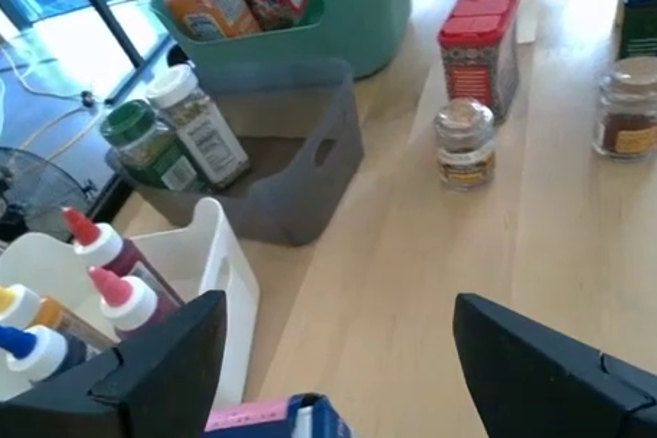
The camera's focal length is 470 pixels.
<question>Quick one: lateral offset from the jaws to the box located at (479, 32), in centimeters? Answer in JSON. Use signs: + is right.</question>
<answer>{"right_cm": 12.0}</answer>
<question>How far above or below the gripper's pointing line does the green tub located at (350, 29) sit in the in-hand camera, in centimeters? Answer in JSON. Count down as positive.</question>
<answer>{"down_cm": -8.4}</answer>
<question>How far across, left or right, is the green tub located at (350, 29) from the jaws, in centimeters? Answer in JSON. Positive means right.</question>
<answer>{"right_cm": 4.1}</answer>
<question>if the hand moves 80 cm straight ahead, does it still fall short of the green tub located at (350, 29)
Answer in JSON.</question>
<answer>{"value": false}</answer>
